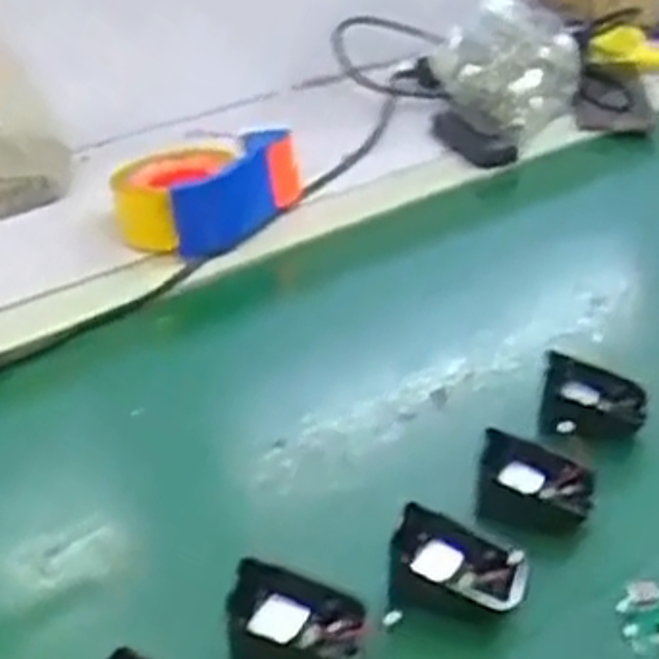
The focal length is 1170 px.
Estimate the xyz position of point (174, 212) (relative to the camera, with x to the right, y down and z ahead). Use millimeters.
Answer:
(-121, -91, 907)

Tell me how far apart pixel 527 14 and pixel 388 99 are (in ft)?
0.552

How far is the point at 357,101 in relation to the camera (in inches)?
47.52

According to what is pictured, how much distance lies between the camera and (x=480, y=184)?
1.025 m

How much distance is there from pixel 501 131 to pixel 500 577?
57.0 centimetres

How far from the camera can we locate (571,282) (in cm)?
119.7

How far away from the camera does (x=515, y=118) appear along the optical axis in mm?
1124

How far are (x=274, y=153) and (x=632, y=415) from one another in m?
0.378

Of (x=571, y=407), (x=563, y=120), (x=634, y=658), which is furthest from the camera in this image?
(x=563, y=120)

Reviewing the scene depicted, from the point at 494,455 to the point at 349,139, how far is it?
65.4 cm

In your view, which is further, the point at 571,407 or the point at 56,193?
the point at 56,193

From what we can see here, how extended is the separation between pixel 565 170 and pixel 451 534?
0.537m

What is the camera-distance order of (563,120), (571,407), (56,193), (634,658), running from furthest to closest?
(563,120) > (56,193) > (571,407) > (634,658)

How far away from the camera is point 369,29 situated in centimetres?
128.2

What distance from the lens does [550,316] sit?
47.94 inches

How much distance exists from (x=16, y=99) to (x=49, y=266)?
147 millimetres

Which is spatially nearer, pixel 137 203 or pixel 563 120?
pixel 137 203

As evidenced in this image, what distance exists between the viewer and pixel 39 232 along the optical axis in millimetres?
1013

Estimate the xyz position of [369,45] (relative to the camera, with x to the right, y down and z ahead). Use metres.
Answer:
(0.045, -0.321, 1.300)

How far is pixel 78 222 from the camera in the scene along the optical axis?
3.411ft

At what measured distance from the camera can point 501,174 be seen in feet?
3.390

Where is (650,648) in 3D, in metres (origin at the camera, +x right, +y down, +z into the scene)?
(0.156, 0.154, 0.593)

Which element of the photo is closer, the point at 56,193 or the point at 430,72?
the point at 56,193
